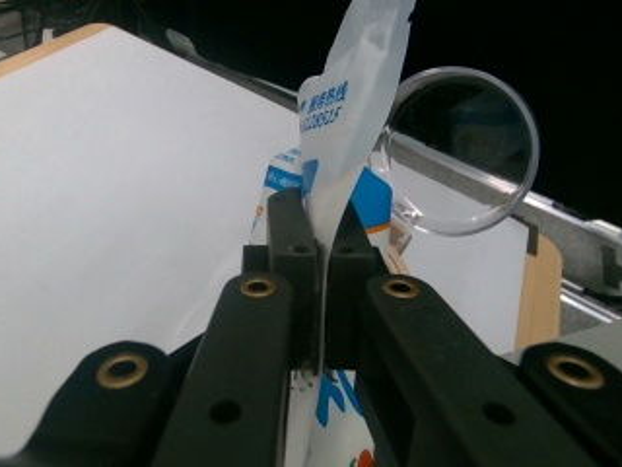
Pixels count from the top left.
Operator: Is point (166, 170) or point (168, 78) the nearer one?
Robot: point (166, 170)
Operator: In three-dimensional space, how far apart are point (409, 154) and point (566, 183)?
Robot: 1.194 m
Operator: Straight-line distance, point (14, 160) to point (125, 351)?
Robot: 0.338 m
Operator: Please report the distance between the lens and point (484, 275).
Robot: 0.372 m
